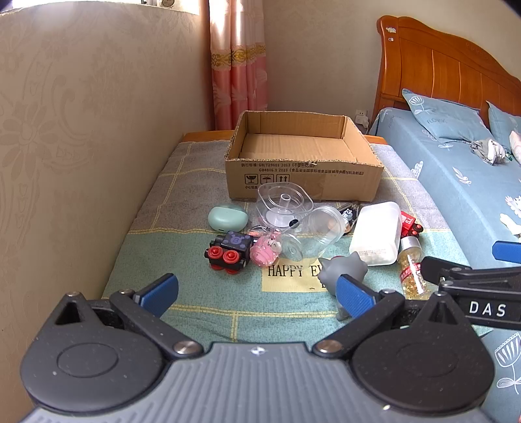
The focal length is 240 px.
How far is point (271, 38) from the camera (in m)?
1.16
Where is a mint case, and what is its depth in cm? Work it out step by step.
Location: (227, 217)
Edge pixels: (207, 218), (248, 217)
Size in pixels = sqrt((248 - 207)**2 + (218 - 217)**2) = 41 px
Physical size ~ 6.1 cm
Distance from the camera = focal length * physical size / size in pixels = 240 * 6.1 / 41 = 35.7 cm
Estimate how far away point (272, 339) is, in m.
0.24
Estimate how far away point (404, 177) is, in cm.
46.6
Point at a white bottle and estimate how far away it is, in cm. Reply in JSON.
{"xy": [378, 232], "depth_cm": 28.2}
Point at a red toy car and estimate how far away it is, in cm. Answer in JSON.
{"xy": [410, 224], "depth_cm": 32.1}
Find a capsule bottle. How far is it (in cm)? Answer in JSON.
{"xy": [412, 266], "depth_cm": 26.2}
